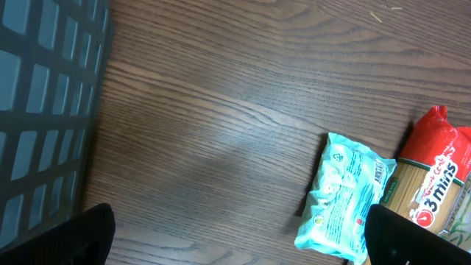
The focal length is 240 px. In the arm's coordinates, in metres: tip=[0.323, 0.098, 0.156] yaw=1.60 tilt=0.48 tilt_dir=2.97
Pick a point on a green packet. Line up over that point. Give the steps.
Green packet: pixel (354, 171)
Where the gripper would land: (219, 165)
Error right in the picture ≈ 0.139 m
Error up in the picture ≈ -0.003 m
Picture right, in the arm's axes = (cos(yaw), sin(yaw)) = (cos(1.60), sin(1.60)) = (-0.029, 1.000)
Picture up, in the arm's axes = (-sin(yaw), cos(yaw)) = (-1.000, -0.029)
Move = error right × picture right + error up × picture up = 0.139 × (-0.029, 1.000) + (-0.003) × (-1.000, -0.029) = (-0.001, 0.139) m
New position = tip + move = (0.323, 0.098) + (-0.001, 0.139) = (0.322, 0.237) m
Length of the move = √((-0.001)² + 0.139²) = 0.139 m
Lined up to begin with (within 0.02 m)? 0.139 ≥ 0.02, so no
